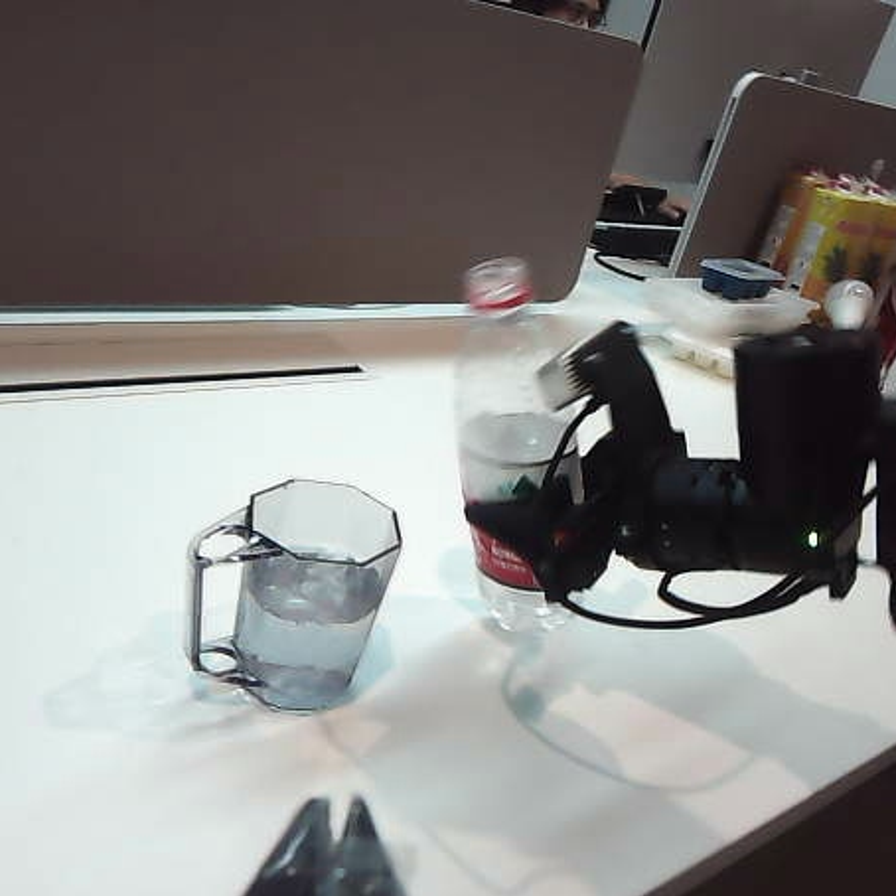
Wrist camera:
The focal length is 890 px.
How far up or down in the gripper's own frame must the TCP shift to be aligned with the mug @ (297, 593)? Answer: down 0.186 m
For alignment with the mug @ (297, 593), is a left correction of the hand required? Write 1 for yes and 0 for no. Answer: 1
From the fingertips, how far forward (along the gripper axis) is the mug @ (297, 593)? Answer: 0.294 m
